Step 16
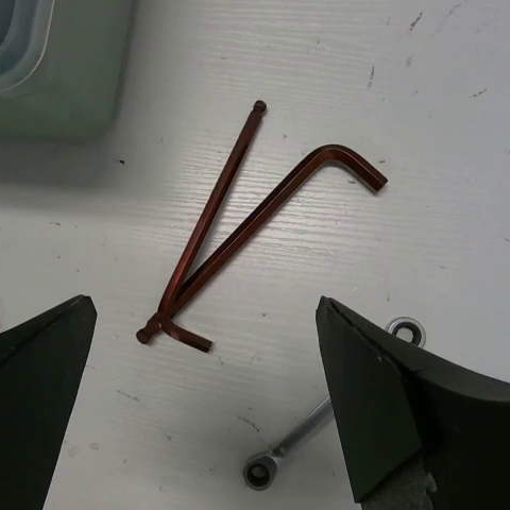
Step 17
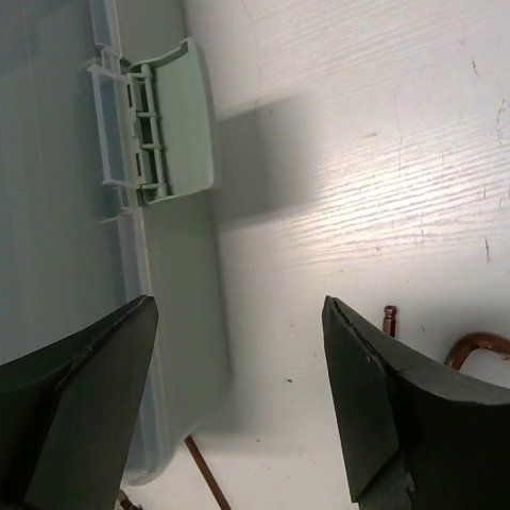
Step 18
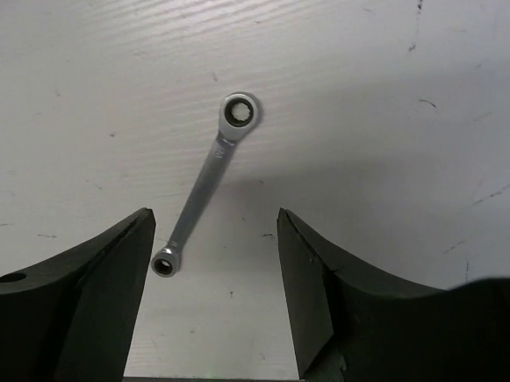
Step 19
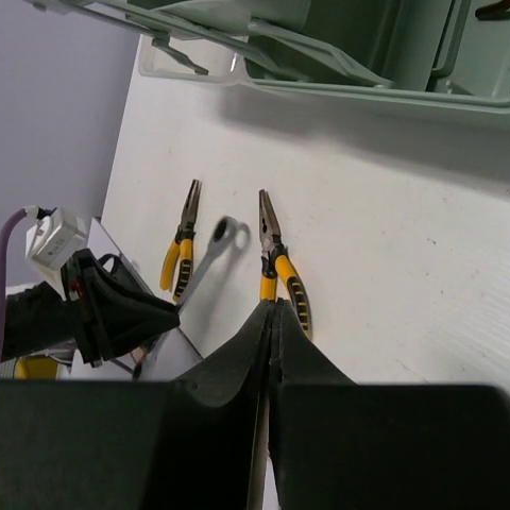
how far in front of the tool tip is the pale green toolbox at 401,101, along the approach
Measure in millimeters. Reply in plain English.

About 99 mm, forward only.

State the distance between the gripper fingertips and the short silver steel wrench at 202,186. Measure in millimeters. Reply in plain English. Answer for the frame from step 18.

Around 67 mm, I'd say.

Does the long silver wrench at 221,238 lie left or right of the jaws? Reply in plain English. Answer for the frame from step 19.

For the long silver wrench at 221,238, it's left.

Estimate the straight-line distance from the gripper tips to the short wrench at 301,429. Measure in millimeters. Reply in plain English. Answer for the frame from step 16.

Around 139 mm, I'd say.

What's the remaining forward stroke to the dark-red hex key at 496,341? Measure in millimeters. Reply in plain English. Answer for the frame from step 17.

Roughly 46 mm.

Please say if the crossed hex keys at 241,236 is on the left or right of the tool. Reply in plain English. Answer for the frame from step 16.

Right.

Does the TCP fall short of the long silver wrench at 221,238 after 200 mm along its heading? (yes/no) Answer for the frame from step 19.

Yes.

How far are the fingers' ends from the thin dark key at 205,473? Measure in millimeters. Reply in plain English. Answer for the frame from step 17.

279 mm from the fingertips.

